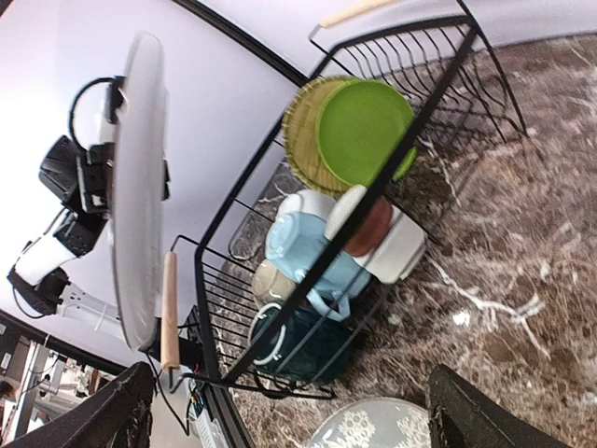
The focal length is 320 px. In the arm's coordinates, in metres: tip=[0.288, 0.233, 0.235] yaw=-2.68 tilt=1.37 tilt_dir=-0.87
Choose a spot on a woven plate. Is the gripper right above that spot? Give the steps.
Woven plate: at (299, 125)
Where the gripper would land: (496, 416)
Offset right in the image ≈ -0.060 m
Offset up in the image ≈ 0.368 m
Image right, in the arm's axes = (cos(yaw), sin(yaw)) = (cos(-2.68), sin(-2.68)) = (-0.895, -0.445)
Image up, in the arm's axes = (-sin(yaw), cos(yaw)) = (0.445, -0.895)
Move = offset right × image right + offset up × image up = -0.060 × (-0.895, -0.445) + 0.368 × (0.445, -0.895) = (0.217, -0.303) m
Goal = tip + move = (0.288, 0.233) + (0.217, -0.303) = (0.505, -0.070) m
Length of the move = √(0.217² + (-0.303)²) = 0.373 m
Lined up (within 0.02 m)? 0.373 ≥ 0.02, so no
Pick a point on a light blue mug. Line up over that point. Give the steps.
Light blue mug: at (295, 243)
Where the gripper would land: (496, 416)
Offset right in the image ≈ -0.098 m
Offset up in the image ≈ 0.191 m
Image right, in the arm's axes = (cos(yaw), sin(yaw)) = (cos(-2.68), sin(-2.68)) = (-0.895, -0.445)
Image up, in the arm's axes = (-sin(yaw), cos(yaw)) = (0.445, -0.895)
Move = offset right × image right + offset up × image up = -0.098 × (-0.895, -0.445) + 0.191 × (0.445, -0.895) = (0.173, -0.127) m
Goal = tip + move = (0.288, 0.233) + (0.173, -0.127) = (0.461, 0.106) m
Length of the move = √(0.173² + (-0.127)²) = 0.215 m
Lined up to begin with (within 0.02 m)? 0.215 ≥ 0.02, so no
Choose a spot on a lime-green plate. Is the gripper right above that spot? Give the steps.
Lime-green plate: at (366, 117)
Where the gripper would land: (496, 416)
Offset right in the image ≈ 0.011 m, after correcting for the viewing angle (in raw pixels, the point is left of the landing spot)
Offset up in the image ≈ 0.368 m
Image right, in the arm's axes = (cos(yaw), sin(yaw)) = (cos(-2.68), sin(-2.68)) = (-0.895, -0.445)
Image up, in the arm's axes = (-sin(yaw), cos(yaw)) = (0.445, -0.895)
Move = offset right × image right + offset up × image up = 0.011 × (-0.895, -0.445) + 0.368 × (0.445, -0.895) = (0.154, -0.334) m
Goal = tip + move = (0.288, 0.233) + (0.154, -0.334) = (0.442, -0.101) m
Length of the move = √(0.154² + (-0.334)²) = 0.368 m
Lined up (within 0.02 m)? 0.368 ≥ 0.02, so no
